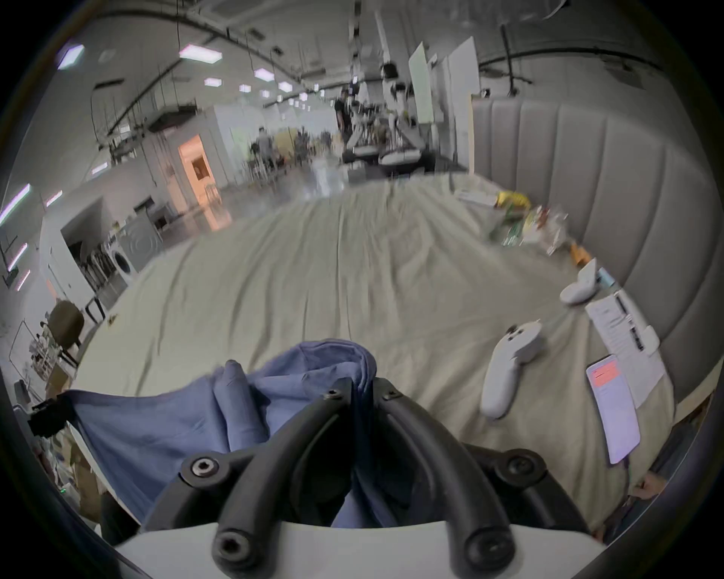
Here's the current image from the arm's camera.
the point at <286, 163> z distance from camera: 219 in.
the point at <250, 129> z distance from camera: 187 in.
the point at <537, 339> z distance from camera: 8 in.
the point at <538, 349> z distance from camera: 9 in.
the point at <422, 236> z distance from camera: 18 in.
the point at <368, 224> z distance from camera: 22 in.
